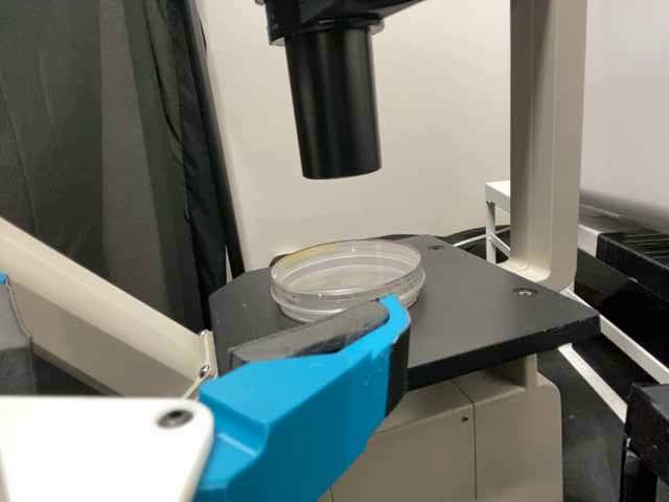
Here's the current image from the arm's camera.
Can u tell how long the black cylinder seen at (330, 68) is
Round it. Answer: 3 inches
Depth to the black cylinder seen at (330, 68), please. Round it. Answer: 9 inches
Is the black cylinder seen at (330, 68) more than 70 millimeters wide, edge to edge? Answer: No
